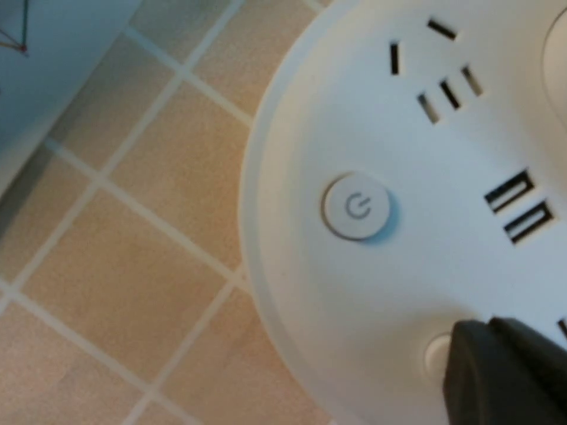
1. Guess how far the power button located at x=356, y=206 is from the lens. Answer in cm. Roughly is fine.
Maybe 12 cm.
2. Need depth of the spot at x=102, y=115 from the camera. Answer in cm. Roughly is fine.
The camera is 15 cm from the spot at x=102, y=115.
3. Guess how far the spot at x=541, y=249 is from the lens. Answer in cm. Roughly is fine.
About 13 cm from the camera.
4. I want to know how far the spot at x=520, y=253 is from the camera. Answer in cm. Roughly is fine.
Roughly 13 cm.
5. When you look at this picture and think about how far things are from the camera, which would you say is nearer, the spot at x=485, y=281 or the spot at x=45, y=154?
I'd say the spot at x=485, y=281.
